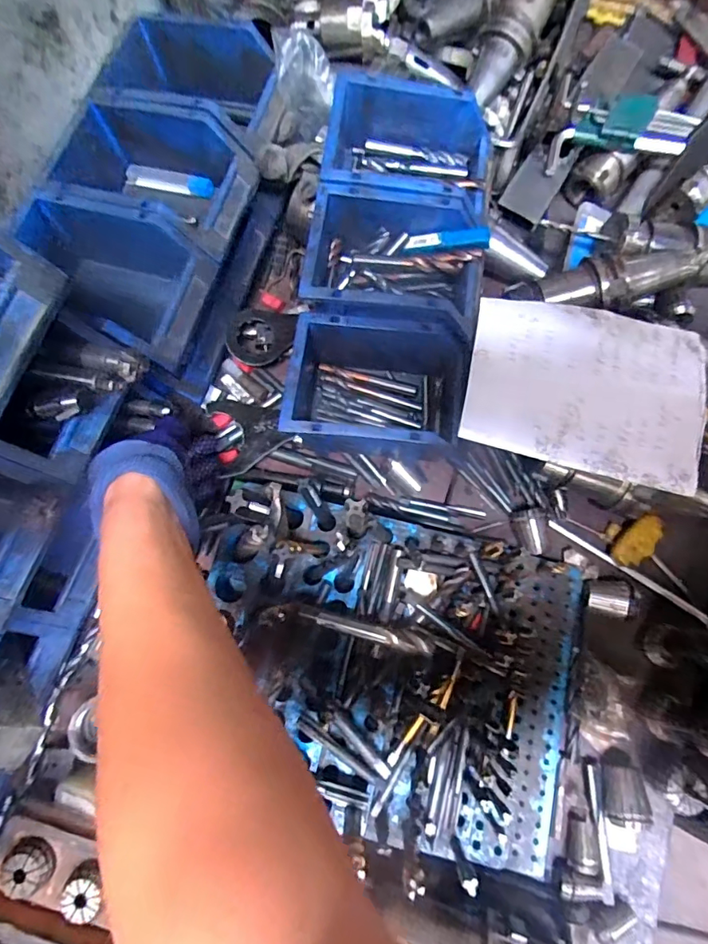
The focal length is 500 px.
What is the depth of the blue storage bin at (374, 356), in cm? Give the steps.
Opposite edges: (285, 383), (467, 383)
Actual span: about 15.6 cm
Span in the image = 467 - 285 = 182 px
Depth = focal length * actual span / span in the image = 500 * 15.6 / 182 = 42.9 cm
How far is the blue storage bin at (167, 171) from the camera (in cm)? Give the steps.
Opposite edges: (79, 117), (252, 197)
Actual span: about 16.9 cm
Span in the image = sqrt((252 - 79)^2 + (197 - 117)^2) = 191 px
Depth = focal length * actual span / span in the image = 500 * 16.9 / 191 = 44.2 cm
